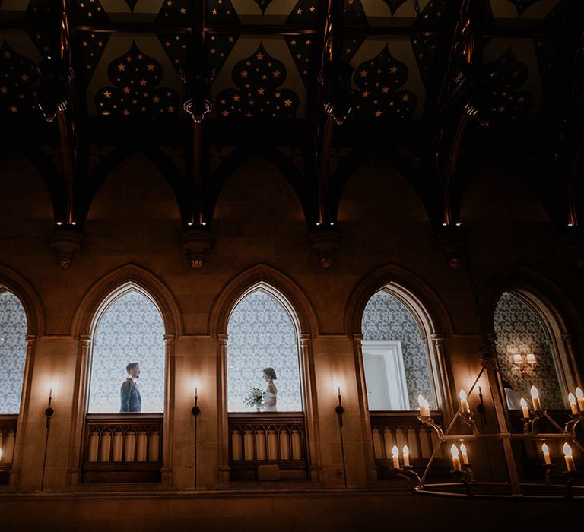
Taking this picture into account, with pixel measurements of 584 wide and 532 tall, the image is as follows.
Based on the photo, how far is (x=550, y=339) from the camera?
35.2 feet

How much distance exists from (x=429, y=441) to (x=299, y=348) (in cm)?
267

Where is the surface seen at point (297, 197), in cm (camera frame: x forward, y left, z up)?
(1109, -11, 134)

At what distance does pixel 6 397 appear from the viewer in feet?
32.2

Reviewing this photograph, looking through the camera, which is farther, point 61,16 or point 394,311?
point 394,311

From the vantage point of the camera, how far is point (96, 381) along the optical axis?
1012 centimetres

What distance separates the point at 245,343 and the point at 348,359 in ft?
6.45

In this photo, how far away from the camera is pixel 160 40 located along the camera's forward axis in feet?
32.7

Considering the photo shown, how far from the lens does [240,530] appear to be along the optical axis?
8.49 m

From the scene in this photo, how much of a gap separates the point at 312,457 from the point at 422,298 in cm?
346

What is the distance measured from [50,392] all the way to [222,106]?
5.94 metres

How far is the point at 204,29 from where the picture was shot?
29.5 ft

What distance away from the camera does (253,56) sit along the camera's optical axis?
10320 millimetres

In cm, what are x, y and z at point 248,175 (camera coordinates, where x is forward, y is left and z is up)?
(1122, 86, 177)

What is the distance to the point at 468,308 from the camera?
34.0 ft

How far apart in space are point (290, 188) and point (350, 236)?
153 centimetres

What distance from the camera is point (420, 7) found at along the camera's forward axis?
9766mm

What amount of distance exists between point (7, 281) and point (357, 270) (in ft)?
20.3

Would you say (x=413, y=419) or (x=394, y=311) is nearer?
(x=413, y=419)

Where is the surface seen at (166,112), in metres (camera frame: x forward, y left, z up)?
(10.83, 2.37, 2.92)
